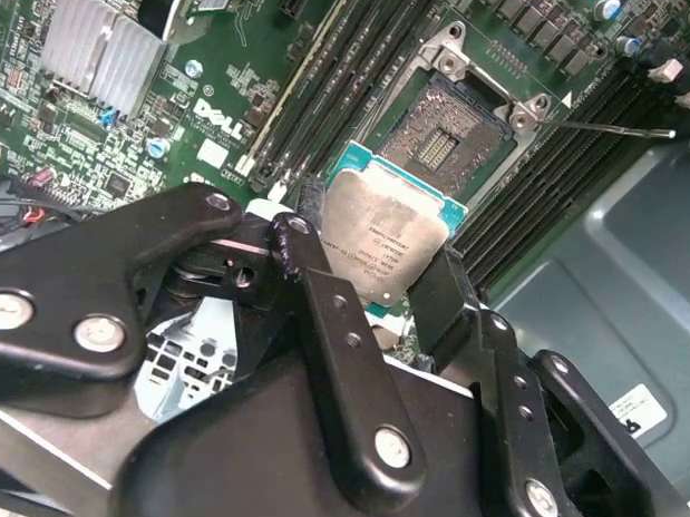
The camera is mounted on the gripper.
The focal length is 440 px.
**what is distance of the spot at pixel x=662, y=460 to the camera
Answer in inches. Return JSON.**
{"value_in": 6.1}

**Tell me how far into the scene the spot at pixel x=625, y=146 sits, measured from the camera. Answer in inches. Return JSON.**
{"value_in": 9.1}

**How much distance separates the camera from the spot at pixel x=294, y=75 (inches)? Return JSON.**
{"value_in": 8.4}

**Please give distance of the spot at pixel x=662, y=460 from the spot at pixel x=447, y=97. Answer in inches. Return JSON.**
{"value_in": 6.8}

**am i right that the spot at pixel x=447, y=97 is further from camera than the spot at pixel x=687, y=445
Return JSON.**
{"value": true}

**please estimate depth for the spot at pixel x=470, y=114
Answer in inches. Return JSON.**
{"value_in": 8.6}

